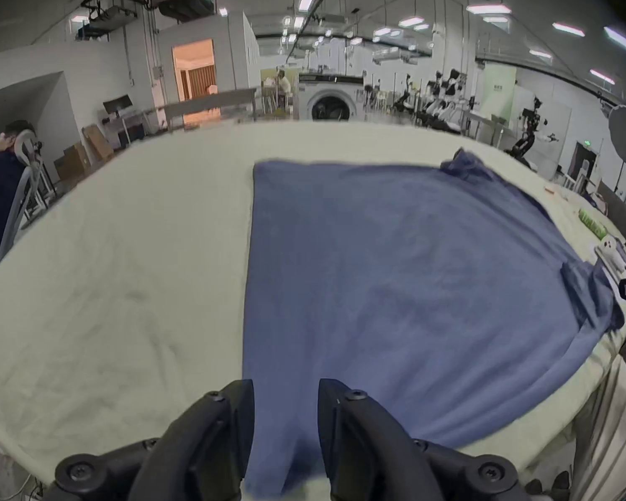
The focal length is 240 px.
Q: Compute the norm of the vector from the spot at pixel (447, 227) to the spot at pixel (127, 225). Report lengths in cm. No need to be exact. Tell me briefly.
A: Somewhere around 49 cm.
Q: Quick one: the spot at pixel (82, 203) nearer the lens than the spot at pixel (96, 312)? Reply YES or NO.
A: NO
Q: Next: the spot at pixel (447, 227) or the spot at pixel (181, 84), which is closer to the camera? Answer in a sentence.
A: The spot at pixel (447, 227) is closer to the camera.
Q: Depth ordering question: the spot at pixel (330, 114) in front of the spot at pixel (127, 225) relative to the camera? Reply YES or NO.
A: NO
Q: Can you estimate how far the spot at pixel (82, 203) is from the spot at pixel (181, 84) in cm? No need to be exact. Tell me briefly.
A: Roughly 720 cm.
